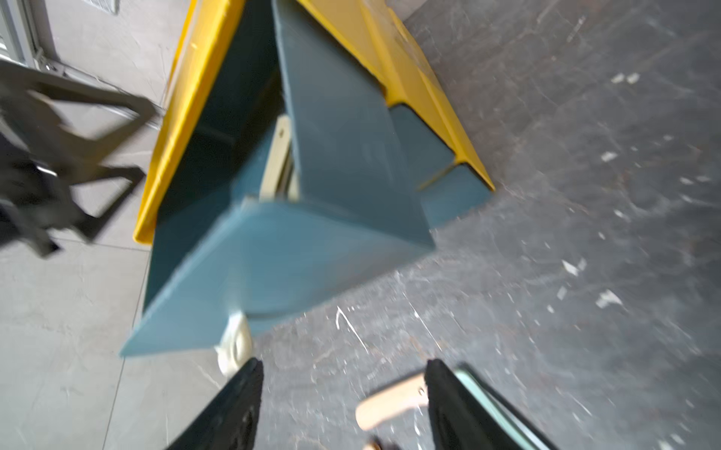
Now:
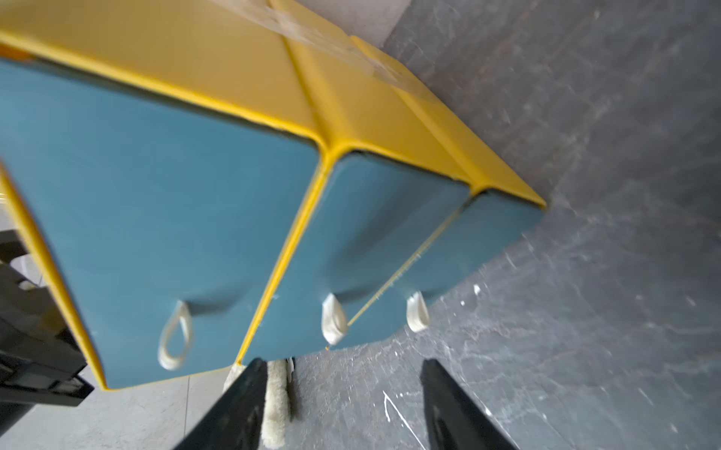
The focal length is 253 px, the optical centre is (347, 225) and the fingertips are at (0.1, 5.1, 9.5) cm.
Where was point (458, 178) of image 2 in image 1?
[450, 147]
